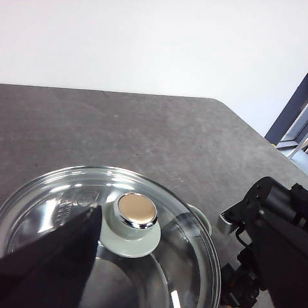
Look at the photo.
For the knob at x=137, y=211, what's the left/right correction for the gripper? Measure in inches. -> Maybe 1.4 in left.
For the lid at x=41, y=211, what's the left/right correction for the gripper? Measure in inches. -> Maybe 5.7 in left.
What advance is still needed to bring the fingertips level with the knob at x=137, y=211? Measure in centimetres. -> Still 12.8 cm.
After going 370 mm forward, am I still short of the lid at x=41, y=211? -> No
